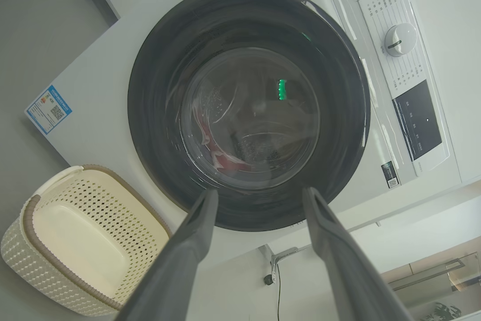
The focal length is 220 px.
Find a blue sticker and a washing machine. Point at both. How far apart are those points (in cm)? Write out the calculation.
Blue sticker: pixel (48, 110), depth: about 42.0 cm
Washing machine: pixel (252, 98), depth: about 43.7 cm
Gap across the image: about 41.7 cm
Depth gap = 43.7 - 42.0 = 1.7 cm
Total distance = sqrt(gap across the image^2 + depth gap^2) = sqrt(41.7^2 + 1.7^2) = 41.7 cm
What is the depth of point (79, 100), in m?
0.411
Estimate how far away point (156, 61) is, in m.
0.364
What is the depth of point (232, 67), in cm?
40.6
